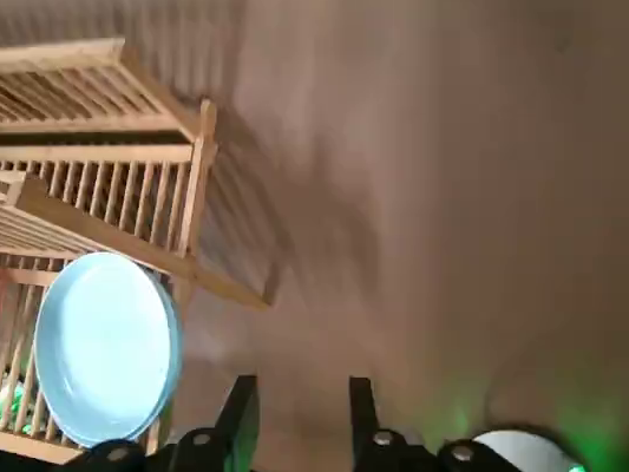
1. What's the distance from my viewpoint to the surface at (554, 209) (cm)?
~46.3 cm.
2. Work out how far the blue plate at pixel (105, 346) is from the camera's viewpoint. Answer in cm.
~49.6 cm.
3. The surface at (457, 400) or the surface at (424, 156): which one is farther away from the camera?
The surface at (457, 400).
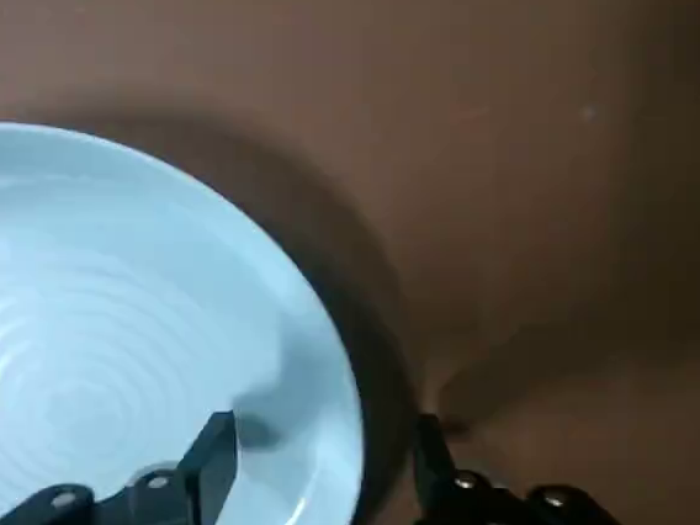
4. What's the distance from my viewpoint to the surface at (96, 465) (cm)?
~15.5 cm.
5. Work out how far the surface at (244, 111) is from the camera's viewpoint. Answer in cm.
~13.5 cm.
